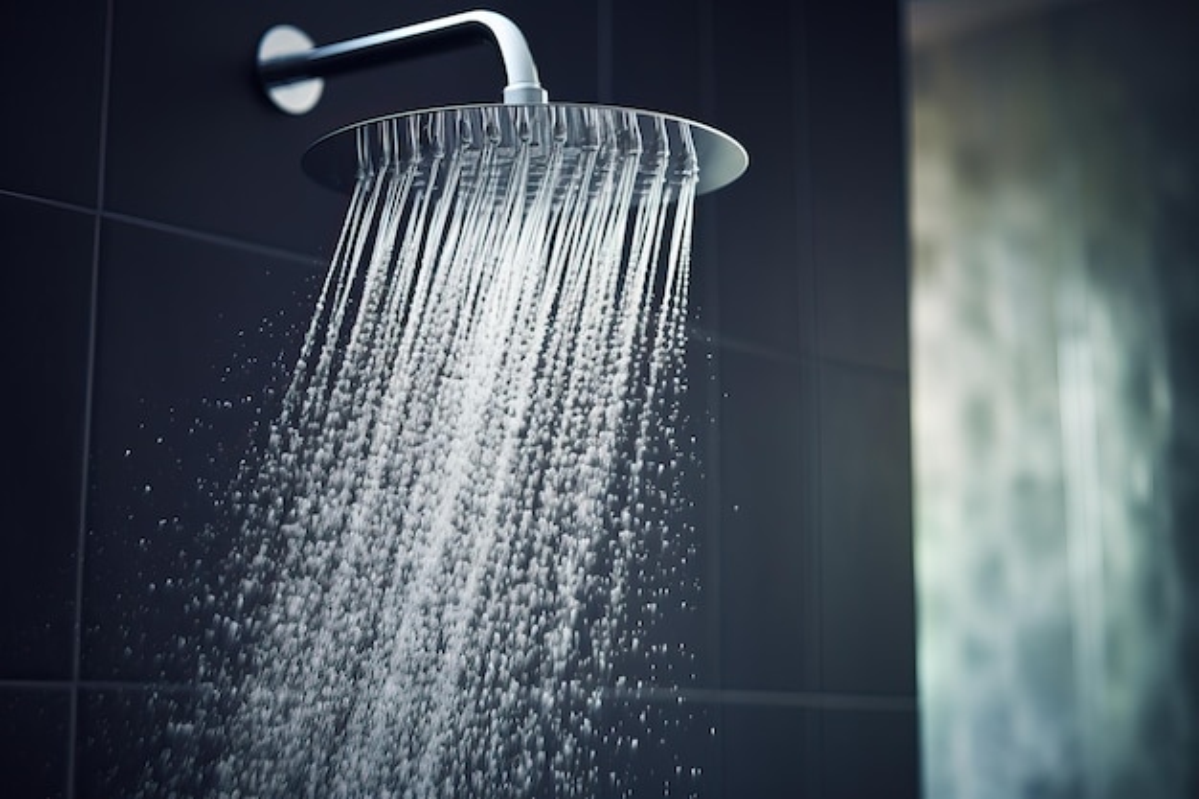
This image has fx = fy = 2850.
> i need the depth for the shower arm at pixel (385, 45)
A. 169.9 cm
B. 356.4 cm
A
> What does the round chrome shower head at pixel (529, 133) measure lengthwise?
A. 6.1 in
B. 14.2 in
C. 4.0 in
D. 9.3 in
D
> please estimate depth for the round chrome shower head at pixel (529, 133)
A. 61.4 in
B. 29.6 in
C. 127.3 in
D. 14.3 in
A
